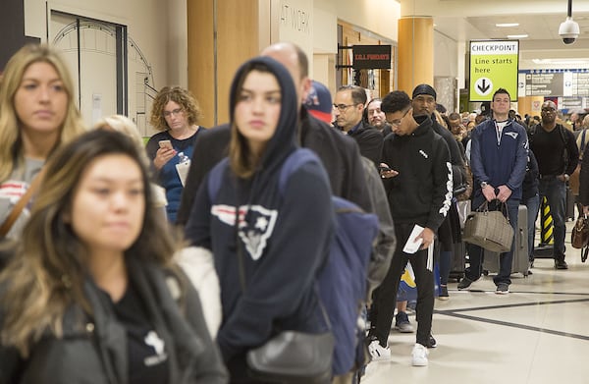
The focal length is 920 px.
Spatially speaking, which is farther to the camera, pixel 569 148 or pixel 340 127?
pixel 569 148

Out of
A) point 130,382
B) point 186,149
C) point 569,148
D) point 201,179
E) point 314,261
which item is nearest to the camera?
point 130,382

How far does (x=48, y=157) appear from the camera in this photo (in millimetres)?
2693

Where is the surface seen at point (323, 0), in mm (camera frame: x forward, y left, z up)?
(14250, -447, 2954)

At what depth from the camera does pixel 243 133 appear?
2547 millimetres

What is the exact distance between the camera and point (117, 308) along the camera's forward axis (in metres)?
1.98

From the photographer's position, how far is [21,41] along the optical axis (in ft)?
21.2

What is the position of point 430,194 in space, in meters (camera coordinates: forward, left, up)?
(6.08, -0.90, -0.02)

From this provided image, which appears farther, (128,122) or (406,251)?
(406,251)

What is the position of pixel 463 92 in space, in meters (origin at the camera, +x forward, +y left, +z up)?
(26.94, -4.94, 2.89)

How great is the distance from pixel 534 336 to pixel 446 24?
1452 cm

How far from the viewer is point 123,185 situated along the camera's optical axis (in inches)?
77.5

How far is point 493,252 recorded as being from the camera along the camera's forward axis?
31.6 feet

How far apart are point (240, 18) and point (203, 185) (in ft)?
21.0

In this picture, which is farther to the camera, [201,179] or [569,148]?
[569,148]

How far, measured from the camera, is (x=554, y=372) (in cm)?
612

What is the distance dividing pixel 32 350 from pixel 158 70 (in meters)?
7.32

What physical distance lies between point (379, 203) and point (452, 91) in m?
20.3

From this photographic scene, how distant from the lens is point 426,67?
19.3 m

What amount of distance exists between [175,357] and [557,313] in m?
6.71

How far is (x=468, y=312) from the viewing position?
8.23 m

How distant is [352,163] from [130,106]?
564cm

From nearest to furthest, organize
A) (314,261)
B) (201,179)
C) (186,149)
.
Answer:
1. (314,261)
2. (201,179)
3. (186,149)
